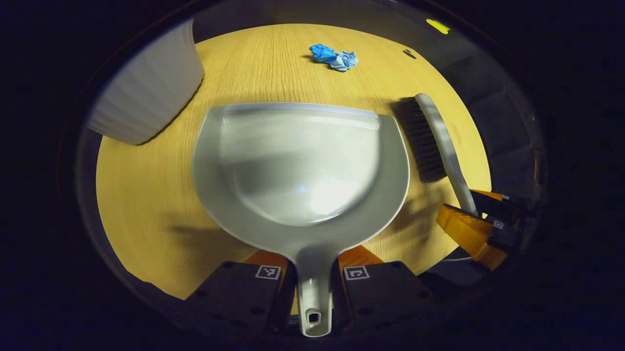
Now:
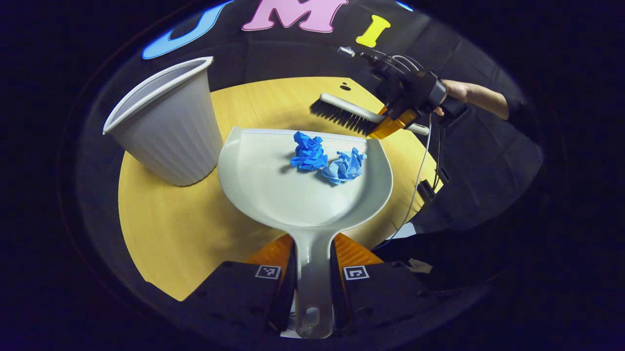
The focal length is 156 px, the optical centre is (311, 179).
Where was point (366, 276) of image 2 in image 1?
on the gripper
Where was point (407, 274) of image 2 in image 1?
on the gripper
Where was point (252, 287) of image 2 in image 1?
on the gripper
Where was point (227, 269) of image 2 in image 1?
on the gripper
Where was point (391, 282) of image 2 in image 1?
on the gripper
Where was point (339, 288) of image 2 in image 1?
on the gripper
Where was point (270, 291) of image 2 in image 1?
on the gripper
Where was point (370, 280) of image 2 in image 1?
on the gripper
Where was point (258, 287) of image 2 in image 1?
on the gripper
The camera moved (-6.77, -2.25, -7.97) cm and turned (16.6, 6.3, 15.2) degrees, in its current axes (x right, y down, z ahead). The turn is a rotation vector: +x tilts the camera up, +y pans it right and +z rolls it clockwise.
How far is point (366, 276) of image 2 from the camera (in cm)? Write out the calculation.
Same point in image 1: it moves with the camera, so can't triangulate
Depth by eye ≈ 6.5 cm
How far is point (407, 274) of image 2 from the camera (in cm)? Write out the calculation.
Same point in image 1: it moves with the camera, so can't triangulate
Depth by eye ≈ 5.8 cm
